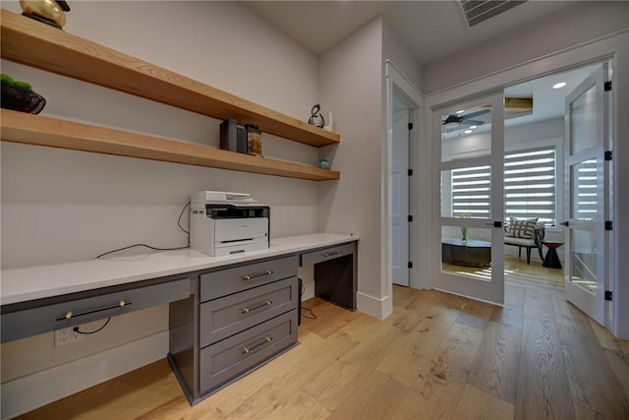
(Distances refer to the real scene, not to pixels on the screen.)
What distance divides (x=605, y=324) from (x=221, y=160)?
11.3ft

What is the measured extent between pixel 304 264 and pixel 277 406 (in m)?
0.86

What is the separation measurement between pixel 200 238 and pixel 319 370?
3.78 feet

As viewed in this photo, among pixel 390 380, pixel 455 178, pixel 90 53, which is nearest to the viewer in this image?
pixel 90 53

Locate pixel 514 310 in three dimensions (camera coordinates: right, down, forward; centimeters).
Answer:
(204, 102, 234)

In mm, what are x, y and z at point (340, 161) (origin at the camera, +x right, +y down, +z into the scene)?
(285, -527, 2508)

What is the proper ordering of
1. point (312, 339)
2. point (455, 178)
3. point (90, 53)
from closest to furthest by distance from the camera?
point (90, 53) → point (312, 339) → point (455, 178)

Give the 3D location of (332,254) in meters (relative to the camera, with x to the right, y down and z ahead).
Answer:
(0.16, 0.39, 2.04)

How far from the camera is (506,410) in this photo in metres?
1.18

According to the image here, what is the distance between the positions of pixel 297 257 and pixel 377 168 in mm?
1143

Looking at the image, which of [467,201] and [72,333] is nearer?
[72,333]

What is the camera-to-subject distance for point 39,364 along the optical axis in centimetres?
121

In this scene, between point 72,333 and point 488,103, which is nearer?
point 72,333

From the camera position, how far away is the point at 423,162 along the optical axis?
2877mm

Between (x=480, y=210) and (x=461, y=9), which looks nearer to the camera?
(x=461, y=9)

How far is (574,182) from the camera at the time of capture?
2.50 metres

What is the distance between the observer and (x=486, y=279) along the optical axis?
2525 millimetres

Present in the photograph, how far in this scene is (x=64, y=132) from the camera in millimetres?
1074

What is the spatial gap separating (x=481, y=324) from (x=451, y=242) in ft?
3.21

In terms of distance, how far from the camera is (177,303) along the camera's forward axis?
4.71 feet

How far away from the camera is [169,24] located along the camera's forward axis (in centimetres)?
167

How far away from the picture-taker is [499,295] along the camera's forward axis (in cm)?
245

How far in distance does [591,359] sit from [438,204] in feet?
5.59
